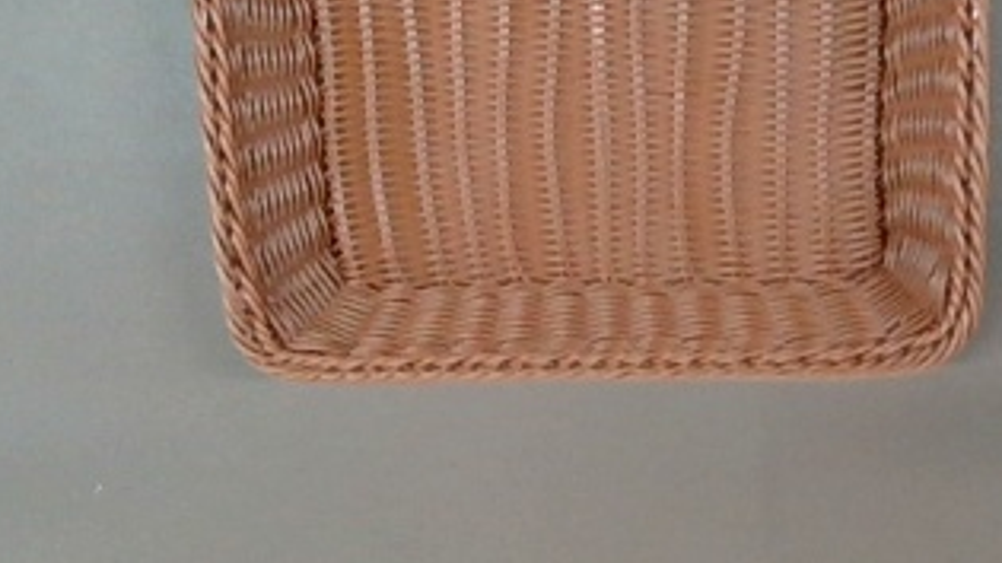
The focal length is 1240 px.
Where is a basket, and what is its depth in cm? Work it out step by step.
Location: (605, 93)
Endpoints: (203, 95), (985, 89)
Size in pixels = √((985 - 203)² + (95 - 89)²) = 782 px
Actual size ≈ 34.3 cm
Distance = focal length · actual size / size in pixels = 1240 · 34.3 / 782 = 54.4 cm
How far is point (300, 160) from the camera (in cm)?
59.1
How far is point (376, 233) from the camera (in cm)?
60.8
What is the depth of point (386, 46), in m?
0.59
